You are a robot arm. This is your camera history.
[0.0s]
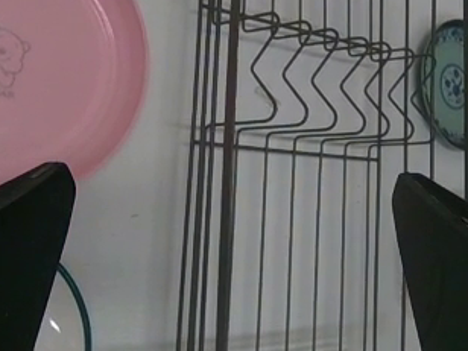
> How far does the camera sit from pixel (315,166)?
Approx. 55.5 cm
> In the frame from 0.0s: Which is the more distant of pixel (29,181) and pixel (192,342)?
Pixel (192,342)
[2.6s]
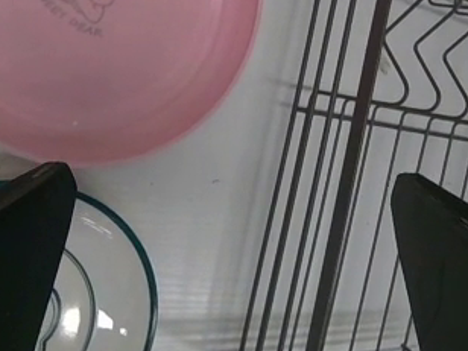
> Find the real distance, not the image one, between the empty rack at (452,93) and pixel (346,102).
Approx. 11.7 cm
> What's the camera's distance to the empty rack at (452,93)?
Approx. 49.7 cm
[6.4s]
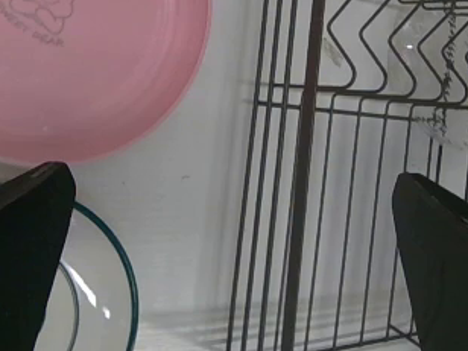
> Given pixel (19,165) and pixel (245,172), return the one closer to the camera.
Pixel (19,165)
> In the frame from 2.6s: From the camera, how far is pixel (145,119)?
Approx. 35.0 cm
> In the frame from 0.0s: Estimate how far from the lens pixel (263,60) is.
Approx. 52.5 cm
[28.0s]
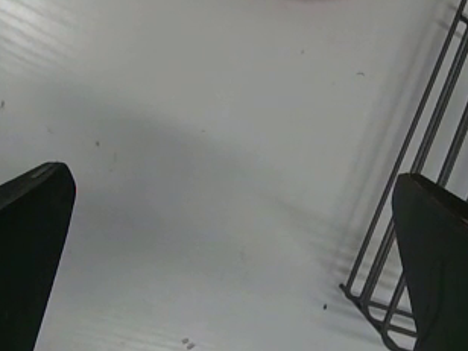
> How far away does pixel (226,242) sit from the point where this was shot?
Approx. 35.9 cm
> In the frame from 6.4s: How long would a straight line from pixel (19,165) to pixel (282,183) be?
Approx. 20.3 cm
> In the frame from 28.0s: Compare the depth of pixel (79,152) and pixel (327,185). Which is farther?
Pixel (327,185)
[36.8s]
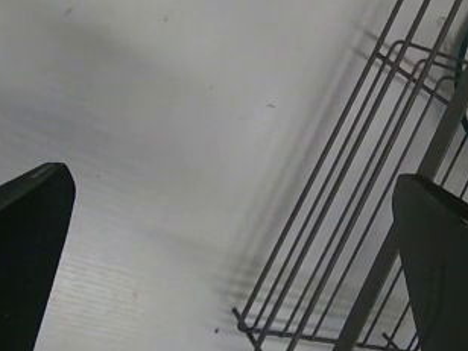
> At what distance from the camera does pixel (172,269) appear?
Approx. 36.3 cm
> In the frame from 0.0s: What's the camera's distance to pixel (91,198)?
Approx. 43.8 cm
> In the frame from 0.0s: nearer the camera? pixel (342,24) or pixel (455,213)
Pixel (455,213)
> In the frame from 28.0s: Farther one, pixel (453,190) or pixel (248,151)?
Pixel (453,190)
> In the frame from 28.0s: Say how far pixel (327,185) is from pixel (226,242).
Approx. 7.4 cm
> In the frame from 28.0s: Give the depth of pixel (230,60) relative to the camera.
Approx. 33.6 cm
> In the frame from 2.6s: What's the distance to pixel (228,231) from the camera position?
Approx. 41.2 cm
